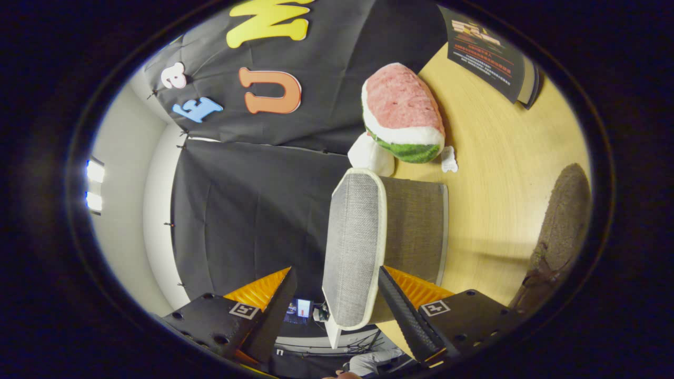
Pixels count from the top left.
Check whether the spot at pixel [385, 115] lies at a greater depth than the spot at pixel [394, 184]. Yes.
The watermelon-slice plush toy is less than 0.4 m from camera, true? Yes.
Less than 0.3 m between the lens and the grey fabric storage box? Yes.
